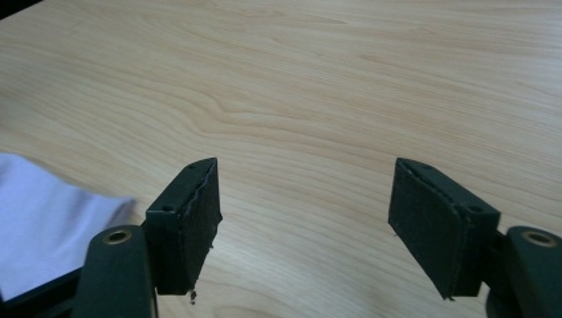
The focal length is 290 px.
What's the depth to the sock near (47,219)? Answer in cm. Approx. 17.4 centimeters
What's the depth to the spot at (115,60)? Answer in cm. Approx. 29.8 centimeters
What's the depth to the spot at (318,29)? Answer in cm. Approx. 28.5 centimeters
